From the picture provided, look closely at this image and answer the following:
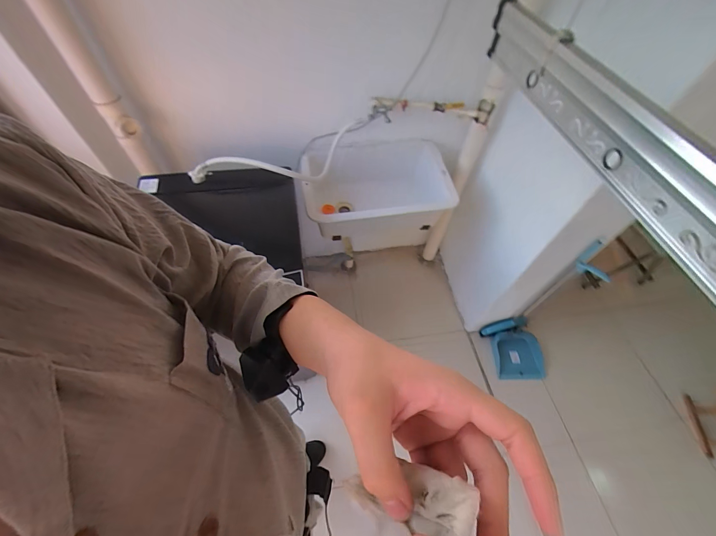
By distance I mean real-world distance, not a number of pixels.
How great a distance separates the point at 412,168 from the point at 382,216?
0.337 metres

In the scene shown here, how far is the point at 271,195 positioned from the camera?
1.018 m

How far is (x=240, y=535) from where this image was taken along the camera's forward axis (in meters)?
0.234

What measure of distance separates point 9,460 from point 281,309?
178mm

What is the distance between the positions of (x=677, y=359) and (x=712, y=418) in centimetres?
29.1

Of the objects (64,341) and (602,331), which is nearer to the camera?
(64,341)

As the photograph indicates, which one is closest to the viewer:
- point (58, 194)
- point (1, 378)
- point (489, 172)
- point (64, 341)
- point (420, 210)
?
point (1, 378)

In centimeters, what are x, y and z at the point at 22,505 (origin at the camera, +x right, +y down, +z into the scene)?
(-13.4, 9.5, 12.1)

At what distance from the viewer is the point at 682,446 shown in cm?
139.8

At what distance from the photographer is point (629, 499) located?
137.5cm

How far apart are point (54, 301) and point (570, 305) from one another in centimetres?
220.6

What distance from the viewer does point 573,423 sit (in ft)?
5.181

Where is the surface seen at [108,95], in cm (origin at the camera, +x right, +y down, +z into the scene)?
(-72.9, -50.4, 88.5)

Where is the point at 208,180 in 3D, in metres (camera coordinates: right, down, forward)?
(-0.487, -0.284, 0.989)

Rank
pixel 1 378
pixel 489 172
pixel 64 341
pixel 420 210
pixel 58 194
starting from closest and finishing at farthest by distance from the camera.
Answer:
pixel 1 378 < pixel 64 341 < pixel 58 194 < pixel 420 210 < pixel 489 172

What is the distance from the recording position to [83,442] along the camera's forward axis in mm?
150

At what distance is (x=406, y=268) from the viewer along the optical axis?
6.590 feet

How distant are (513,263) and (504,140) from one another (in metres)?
0.639

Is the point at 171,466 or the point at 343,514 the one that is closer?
the point at 171,466

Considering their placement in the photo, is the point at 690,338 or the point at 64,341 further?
the point at 690,338

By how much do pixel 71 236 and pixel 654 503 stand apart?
84.16 inches

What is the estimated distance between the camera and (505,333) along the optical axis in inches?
67.00

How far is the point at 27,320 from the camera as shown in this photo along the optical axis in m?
0.156
